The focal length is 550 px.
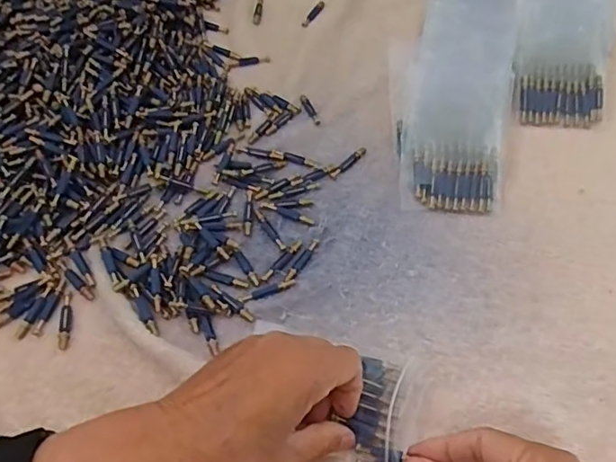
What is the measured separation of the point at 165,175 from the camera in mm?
427

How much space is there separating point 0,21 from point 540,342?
532 millimetres

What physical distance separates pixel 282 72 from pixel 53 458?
14.22 inches

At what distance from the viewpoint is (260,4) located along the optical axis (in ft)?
1.808

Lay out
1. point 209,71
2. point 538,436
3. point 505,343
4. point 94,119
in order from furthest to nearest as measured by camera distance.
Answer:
point 209,71 > point 94,119 > point 505,343 > point 538,436

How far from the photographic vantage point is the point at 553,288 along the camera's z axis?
37.3 centimetres

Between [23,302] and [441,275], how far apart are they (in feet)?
0.930

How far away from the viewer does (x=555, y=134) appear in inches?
17.78

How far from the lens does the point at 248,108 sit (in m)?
0.468

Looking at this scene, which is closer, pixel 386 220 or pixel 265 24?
pixel 386 220

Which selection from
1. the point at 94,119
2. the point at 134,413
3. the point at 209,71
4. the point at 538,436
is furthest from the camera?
the point at 209,71

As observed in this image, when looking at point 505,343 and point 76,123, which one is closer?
point 505,343

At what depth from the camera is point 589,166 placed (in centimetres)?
43.0

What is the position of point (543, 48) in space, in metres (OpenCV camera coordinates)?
(0.203, -0.157, 0.462)

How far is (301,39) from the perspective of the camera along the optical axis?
1.698 feet

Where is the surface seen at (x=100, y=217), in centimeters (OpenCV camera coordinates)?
(-15.1, -0.9, 40.4)

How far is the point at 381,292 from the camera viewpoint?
0.375 metres

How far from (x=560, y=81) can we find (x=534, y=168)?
0.305 feet

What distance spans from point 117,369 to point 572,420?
0.920 ft

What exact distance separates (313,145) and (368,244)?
10.5 cm

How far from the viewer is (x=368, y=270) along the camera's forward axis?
1.258 ft

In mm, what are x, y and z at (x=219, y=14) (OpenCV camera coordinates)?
(-87, -214, 544)

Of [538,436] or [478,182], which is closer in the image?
[538,436]
